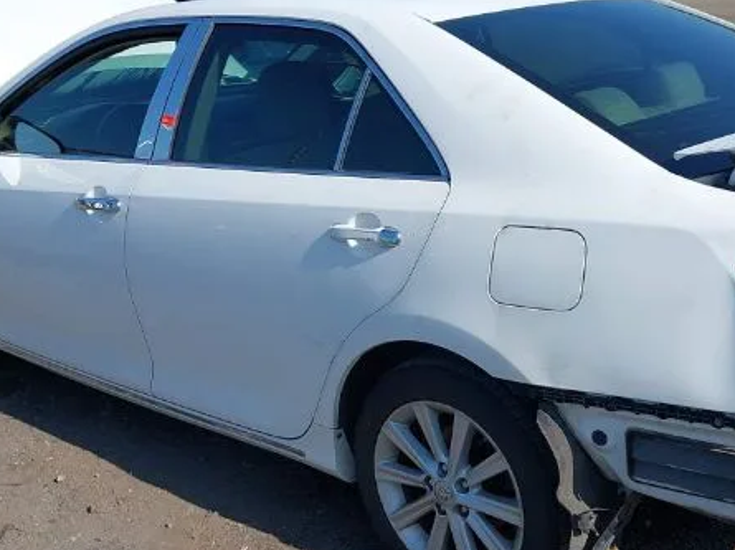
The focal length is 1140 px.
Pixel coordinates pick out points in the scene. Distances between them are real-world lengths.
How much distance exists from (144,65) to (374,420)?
176cm

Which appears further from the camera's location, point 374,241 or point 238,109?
point 238,109

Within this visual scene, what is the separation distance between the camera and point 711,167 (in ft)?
9.23

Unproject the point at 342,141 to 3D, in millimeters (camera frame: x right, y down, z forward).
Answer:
(-72, -397, 3416)

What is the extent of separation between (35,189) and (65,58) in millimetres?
527

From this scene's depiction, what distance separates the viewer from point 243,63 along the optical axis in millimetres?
3792

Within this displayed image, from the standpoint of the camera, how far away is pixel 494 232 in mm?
2900

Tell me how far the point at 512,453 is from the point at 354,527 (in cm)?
104

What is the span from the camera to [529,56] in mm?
3259

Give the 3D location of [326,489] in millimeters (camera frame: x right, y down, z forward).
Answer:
(-147, 772, 4106)

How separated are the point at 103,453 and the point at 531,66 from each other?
236 centimetres

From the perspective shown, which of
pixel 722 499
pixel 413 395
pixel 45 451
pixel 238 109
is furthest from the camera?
pixel 45 451

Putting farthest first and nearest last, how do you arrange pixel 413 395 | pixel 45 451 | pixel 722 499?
pixel 45 451 > pixel 413 395 > pixel 722 499

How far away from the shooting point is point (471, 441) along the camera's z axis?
3.10 meters

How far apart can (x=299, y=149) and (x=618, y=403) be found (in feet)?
4.50

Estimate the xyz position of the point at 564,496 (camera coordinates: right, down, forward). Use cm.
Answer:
(50, 56, 288)

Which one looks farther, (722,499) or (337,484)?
(337,484)

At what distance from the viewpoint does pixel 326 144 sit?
11.4ft

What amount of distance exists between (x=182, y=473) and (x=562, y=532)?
5.97 feet

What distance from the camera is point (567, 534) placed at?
9.66 ft

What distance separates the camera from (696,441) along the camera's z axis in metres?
2.62

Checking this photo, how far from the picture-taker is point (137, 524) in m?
3.94
